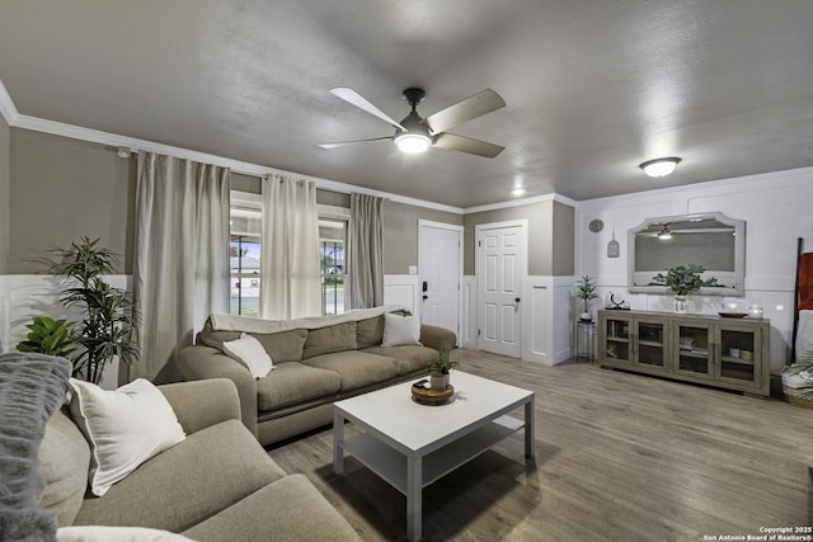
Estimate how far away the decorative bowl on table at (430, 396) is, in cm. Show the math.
Edge pixels: (411, 394), (453, 394)
True size ≈ 27.8 cm
Size in the image = 453 - 411 = 42 px
Focal length ≈ 330 px
Depth = focal length * true size / size in the image = 330 * 27.8 / 42 = 218.4 cm
